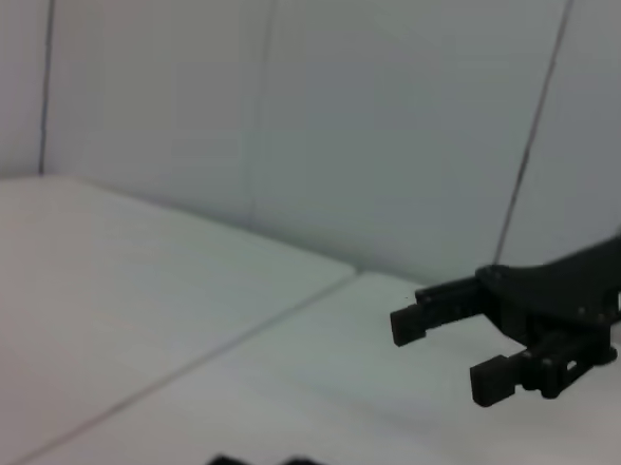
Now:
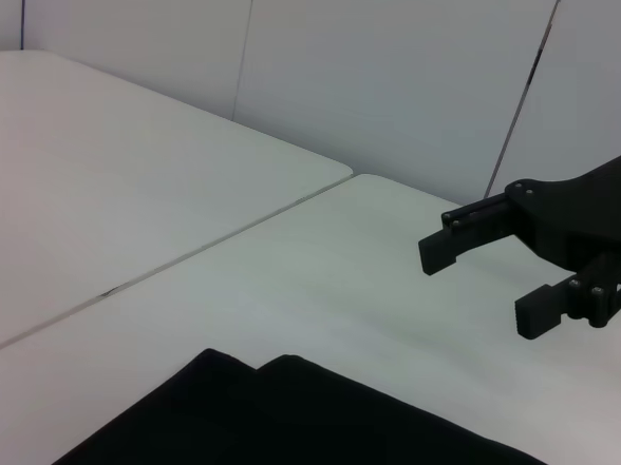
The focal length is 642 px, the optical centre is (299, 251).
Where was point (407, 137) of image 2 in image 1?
[404, 236]
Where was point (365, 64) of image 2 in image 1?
[360, 172]
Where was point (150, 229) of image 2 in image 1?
[162, 339]
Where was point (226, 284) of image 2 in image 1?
[235, 389]
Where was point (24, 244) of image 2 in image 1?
[43, 361]
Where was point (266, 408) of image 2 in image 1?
out of view
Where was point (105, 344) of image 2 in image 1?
[120, 456]
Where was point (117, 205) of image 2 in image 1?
[130, 318]
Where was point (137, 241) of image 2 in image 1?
[150, 352]
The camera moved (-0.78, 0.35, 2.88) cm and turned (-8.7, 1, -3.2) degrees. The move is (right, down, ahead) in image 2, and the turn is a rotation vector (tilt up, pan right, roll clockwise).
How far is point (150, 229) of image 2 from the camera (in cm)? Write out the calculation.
Same point in image 1: (162, 339)
Lens distortion: small
With the camera's turn undone = (162, 339) rotated by (8.7, -1, 3.2) degrees = (149, 233)
Parallax in y = 233 - 229 = 4 px, too small to triangulate
Depth ≈ 56.0 cm
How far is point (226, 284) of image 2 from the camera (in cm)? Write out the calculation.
Same point in image 1: (235, 389)
Lens distortion: small
With the camera's turn undone = (235, 389) rotated by (8.7, -1, 3.2) degrees = (220, 286)
Parallax in x = 220 - 226 = -6 px, too small to triangulate
Depth ≈ 50.6 cm
